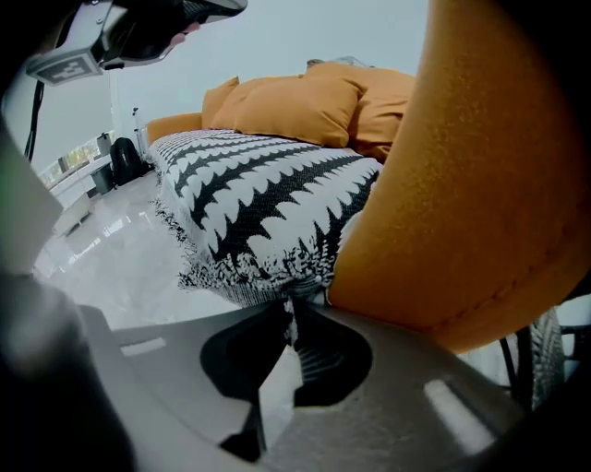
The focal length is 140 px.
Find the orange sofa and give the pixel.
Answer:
(480, 185)

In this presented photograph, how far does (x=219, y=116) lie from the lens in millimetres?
554
